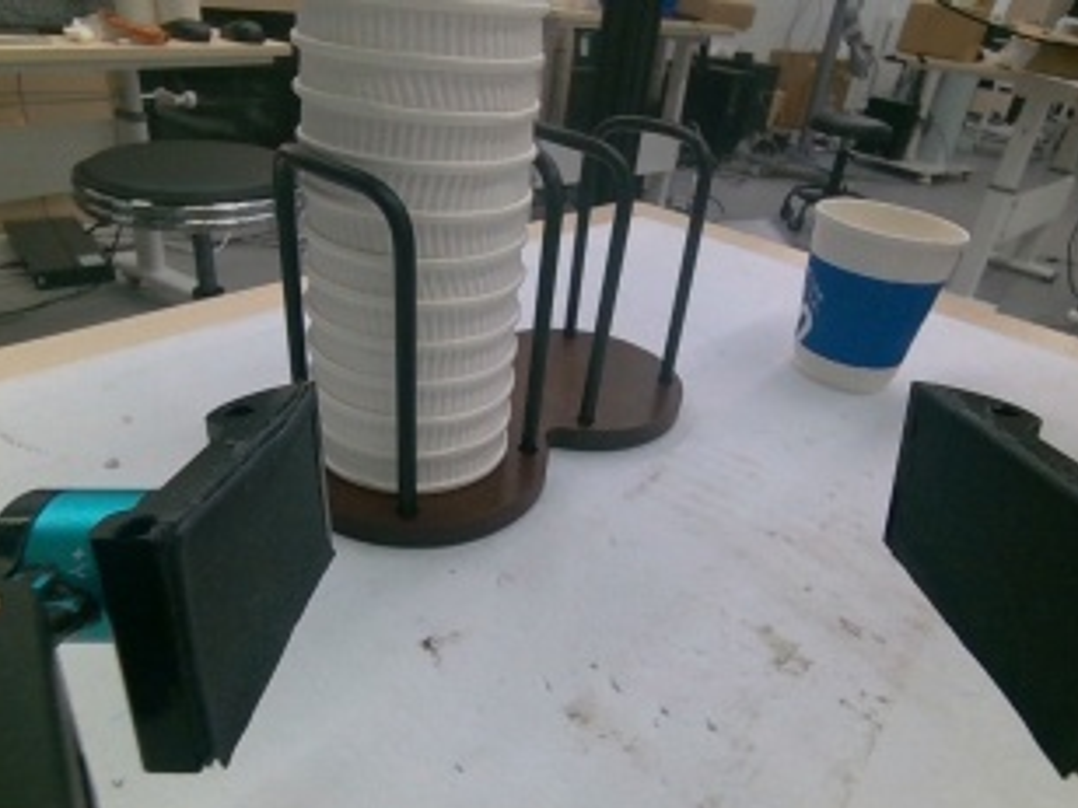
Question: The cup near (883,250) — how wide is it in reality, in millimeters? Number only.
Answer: 62

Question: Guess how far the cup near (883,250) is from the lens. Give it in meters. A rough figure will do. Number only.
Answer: 0.38

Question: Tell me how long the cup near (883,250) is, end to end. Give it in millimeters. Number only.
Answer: 109

